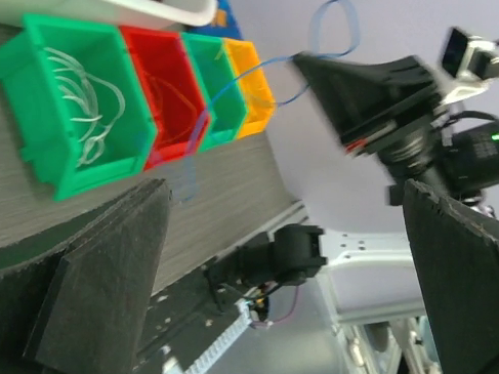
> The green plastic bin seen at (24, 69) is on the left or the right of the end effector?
left
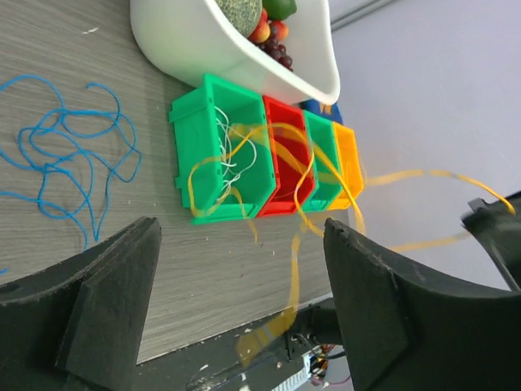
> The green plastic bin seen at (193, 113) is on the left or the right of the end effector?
left
